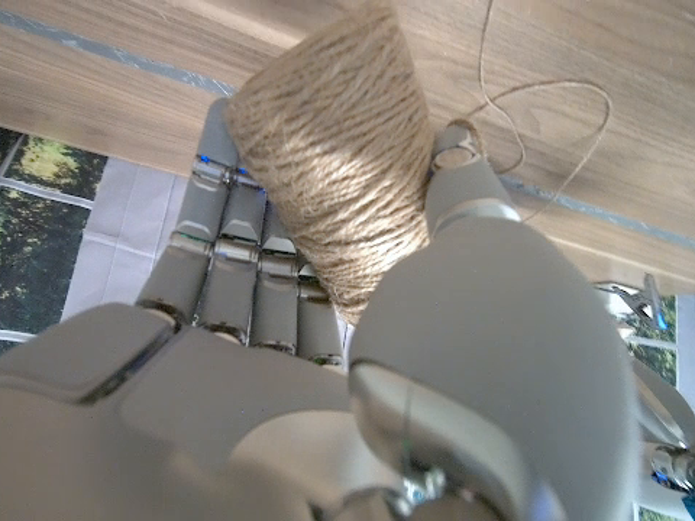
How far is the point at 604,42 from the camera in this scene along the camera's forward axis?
0.232m

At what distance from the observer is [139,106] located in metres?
0.360

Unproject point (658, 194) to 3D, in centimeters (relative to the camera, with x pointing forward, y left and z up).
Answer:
(39.4, -34.4, 6.7)

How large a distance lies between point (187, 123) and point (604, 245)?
2.108ft

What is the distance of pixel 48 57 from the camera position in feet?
0.991

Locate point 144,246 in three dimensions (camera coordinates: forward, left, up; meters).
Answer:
(0.498, 0.333, 0.021)

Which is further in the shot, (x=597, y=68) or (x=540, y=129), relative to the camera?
(x=540, y=129)

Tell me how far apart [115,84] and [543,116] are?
0.423 m

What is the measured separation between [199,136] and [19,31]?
17.4cm

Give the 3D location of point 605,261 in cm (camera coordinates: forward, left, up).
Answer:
(62.0, -45.8, -0.3)

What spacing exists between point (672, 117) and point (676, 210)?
194 millimetres

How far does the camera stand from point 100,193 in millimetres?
486

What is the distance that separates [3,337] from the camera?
16.34 inches

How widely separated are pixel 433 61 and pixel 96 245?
52.0 cm

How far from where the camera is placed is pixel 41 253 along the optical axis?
1.454 ft

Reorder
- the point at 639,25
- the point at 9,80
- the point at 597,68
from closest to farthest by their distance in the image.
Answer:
the point at 639,25, the point at 597,68, the point at 9,80

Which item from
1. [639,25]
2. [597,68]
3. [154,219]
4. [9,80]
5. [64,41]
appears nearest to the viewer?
[639,25]

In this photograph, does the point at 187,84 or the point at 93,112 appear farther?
the point at 93,112

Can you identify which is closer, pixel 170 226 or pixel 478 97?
pixel 478 97

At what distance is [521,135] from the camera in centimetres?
32.7

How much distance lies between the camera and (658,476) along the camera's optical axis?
24.3cm

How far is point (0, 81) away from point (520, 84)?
54.7 centimetres

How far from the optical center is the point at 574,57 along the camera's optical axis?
0.803 ft
